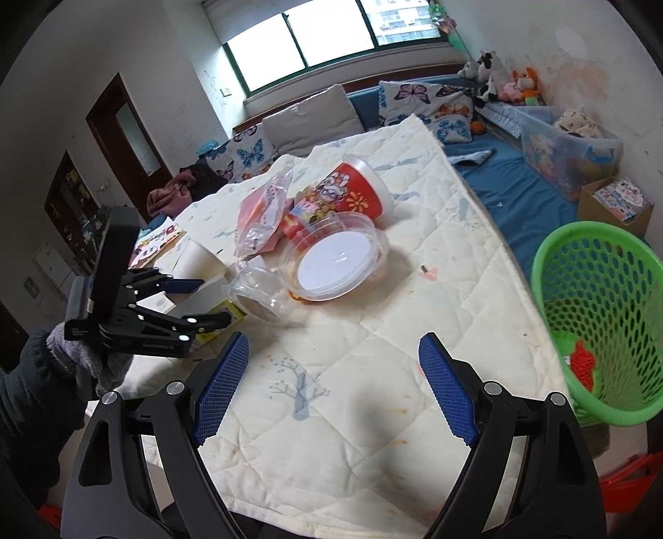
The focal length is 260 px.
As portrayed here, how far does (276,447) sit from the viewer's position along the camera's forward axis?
0.152m

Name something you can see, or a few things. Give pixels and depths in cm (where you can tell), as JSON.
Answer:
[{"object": "cardboard box", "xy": [618, 203]}, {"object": "green trash basket", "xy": [601, 314]}, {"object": "storage bin", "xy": [567, 145]}, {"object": "blue mat", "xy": [518, 174], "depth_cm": 76.9}]

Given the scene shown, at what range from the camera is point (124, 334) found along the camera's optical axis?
0.142 meters

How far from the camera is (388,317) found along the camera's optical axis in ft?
0.684

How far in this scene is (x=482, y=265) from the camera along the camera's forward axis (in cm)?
20.7

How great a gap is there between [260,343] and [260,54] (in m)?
2.763

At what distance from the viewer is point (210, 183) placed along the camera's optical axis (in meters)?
1.710

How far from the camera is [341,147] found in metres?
0.556

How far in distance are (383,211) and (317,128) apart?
55.69 inches

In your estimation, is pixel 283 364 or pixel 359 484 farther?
pixel 283 364

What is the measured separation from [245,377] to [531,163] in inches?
46.19

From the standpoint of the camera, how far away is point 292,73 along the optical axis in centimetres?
194.0

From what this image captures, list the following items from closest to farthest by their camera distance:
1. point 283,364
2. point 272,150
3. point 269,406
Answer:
1. point 269,406
2. point 283,364
3. point 272,150

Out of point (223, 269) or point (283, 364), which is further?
point (223, 269)

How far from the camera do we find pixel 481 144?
105.1 cm

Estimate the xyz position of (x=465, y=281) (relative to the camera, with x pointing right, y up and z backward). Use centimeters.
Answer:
(11.6, -1.2, -20.4)

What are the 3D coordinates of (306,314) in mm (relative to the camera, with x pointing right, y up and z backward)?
(-26, -45, -242)

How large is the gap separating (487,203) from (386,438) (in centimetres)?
82.3
